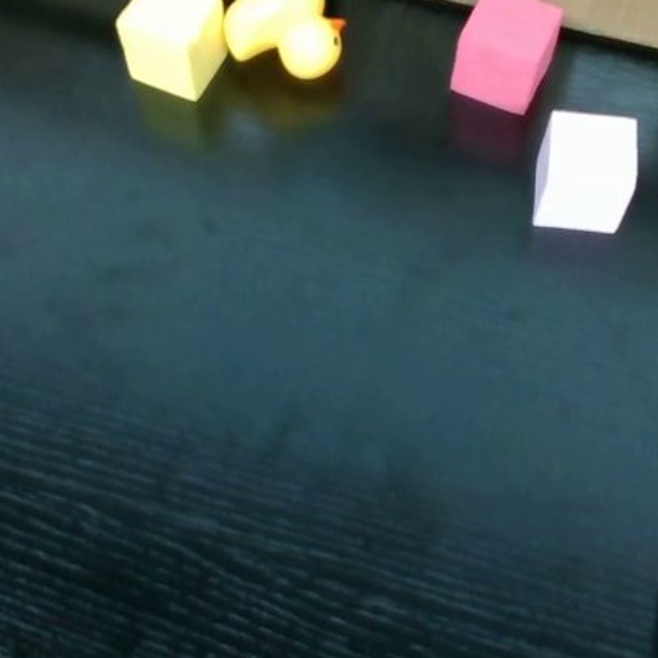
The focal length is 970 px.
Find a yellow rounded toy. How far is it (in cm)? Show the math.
Pixel: (279, 15)
Edge pixels: (232, 5), (340, 35)
Size in the image = √((340 - 232)² + (35 - 5)²) = 112 px
Real size ≈ 5.2 cm
Depth = focal length · real size / size in the image = 970 · 5.2 / 112 = 45.0 cm
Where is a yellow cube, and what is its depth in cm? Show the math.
Pixel: (172, 23)
Edge pixels: (120, 16), (225, 55)
Size in the image = √((225 - 120)² + (55 - 16)²) = 112 px
Real size ≈ 5.4 cm
Depth = focal length · real size / size in the image = 970 · 5.4 / 112 = 46.8 cm
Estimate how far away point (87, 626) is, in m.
0.35
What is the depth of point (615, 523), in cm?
37.1
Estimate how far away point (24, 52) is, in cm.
47.3
